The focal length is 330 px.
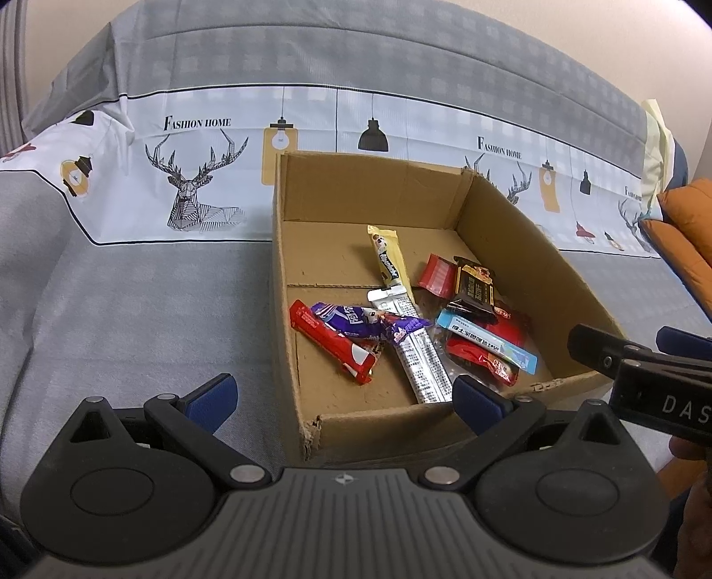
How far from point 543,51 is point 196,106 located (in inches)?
30.81

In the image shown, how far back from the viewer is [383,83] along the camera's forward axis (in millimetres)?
527

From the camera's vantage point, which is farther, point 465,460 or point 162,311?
point 162,311

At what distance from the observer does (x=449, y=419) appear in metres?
0.142

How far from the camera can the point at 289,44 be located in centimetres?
46.1

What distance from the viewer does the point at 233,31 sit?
426 mm

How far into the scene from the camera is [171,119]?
0.462 meters

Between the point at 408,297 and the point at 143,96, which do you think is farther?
the point at 143,96

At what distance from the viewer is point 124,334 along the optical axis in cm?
29.0

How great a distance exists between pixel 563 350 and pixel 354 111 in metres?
0.511

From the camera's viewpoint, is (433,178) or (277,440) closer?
(277,440)

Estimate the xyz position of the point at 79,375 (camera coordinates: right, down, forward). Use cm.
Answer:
(-26.6, 7.7, 23.8)

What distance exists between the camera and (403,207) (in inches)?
17.53

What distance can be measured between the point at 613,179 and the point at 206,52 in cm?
109.7

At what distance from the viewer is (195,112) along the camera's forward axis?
47.1 cm

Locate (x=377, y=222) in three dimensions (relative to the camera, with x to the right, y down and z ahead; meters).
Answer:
(0.040, -0.106, 0.456)

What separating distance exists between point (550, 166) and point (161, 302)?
0.837 m
